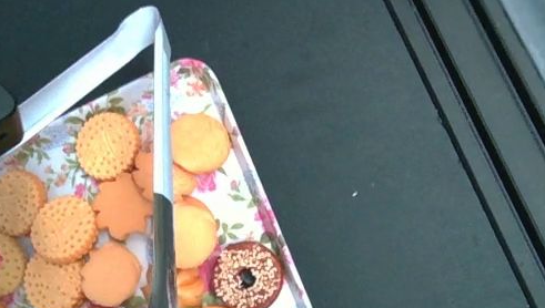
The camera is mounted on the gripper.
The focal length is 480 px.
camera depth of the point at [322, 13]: 325 millimetres.
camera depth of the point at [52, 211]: 313 millimetres.
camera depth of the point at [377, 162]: 309 millimetres.
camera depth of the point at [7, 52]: 350 millimetres.
